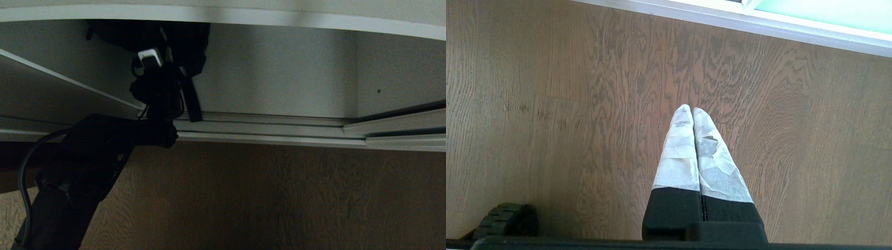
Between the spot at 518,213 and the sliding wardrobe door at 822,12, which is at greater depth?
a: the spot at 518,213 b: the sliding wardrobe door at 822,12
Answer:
a
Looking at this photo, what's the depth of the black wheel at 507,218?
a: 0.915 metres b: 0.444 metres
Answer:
b
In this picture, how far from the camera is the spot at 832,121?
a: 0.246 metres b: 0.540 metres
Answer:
b
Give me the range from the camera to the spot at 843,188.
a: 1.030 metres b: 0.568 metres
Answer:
b
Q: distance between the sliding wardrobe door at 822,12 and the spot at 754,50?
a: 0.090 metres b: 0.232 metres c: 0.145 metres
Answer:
c
